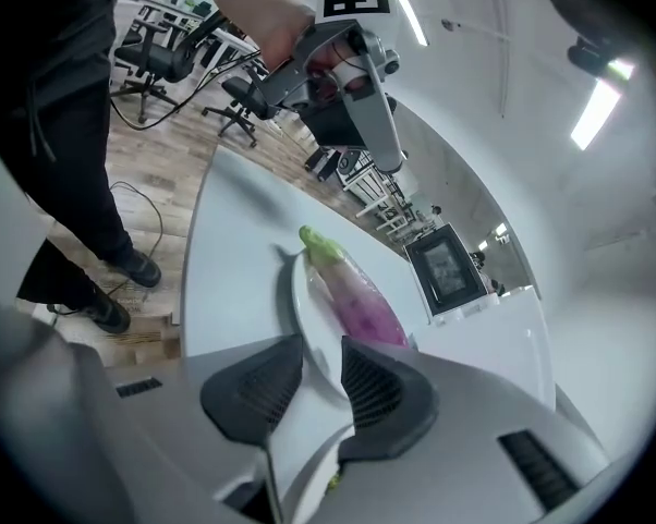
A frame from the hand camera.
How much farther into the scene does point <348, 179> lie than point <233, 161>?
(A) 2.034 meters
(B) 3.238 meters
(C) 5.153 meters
B
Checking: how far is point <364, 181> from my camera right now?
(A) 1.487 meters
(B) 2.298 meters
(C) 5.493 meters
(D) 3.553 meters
D
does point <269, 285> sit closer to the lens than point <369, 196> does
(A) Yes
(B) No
A
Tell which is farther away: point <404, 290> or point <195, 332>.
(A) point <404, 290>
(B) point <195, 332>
A
